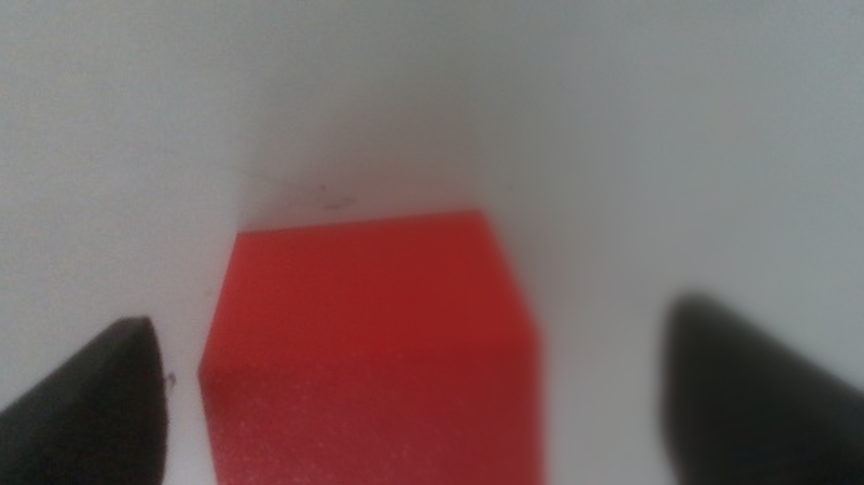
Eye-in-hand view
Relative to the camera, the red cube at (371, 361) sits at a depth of 12 cm.
